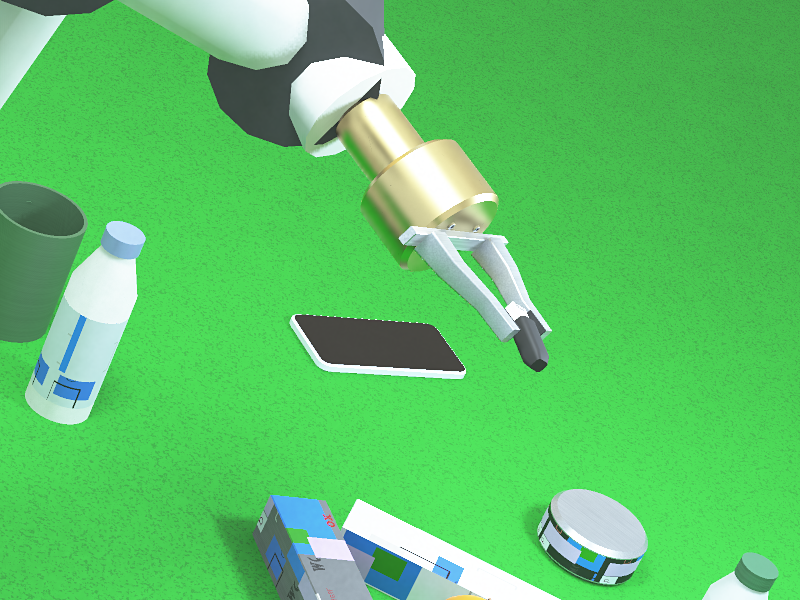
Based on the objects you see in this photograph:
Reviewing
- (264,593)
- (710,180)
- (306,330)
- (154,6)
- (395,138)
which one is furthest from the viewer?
(710,180)

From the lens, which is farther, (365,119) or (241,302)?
(241,302)

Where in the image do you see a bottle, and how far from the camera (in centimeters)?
(87,328), 187.3 centimeters

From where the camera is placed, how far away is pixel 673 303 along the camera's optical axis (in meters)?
2.497

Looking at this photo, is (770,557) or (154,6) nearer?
(154,6)

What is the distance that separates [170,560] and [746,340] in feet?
2.780

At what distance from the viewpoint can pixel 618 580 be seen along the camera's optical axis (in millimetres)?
2021

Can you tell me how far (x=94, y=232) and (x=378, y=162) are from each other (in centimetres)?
68.0

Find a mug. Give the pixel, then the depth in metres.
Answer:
[34, 256], 1.940 metres

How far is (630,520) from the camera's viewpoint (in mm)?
2051

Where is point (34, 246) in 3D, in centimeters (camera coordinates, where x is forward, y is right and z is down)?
(193.5, -27.7, -4.1)

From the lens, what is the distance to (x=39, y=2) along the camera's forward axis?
1341 millimetres

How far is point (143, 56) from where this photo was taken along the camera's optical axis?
2493 mm

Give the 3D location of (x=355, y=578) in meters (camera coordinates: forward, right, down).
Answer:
(1.826, -0.032, 0.199)

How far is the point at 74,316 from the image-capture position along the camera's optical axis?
1872 mm

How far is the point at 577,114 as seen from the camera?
2.797 meters

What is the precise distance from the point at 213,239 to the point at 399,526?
0.433 metres

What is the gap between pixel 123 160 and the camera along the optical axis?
2.299m

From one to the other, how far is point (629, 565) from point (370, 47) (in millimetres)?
635
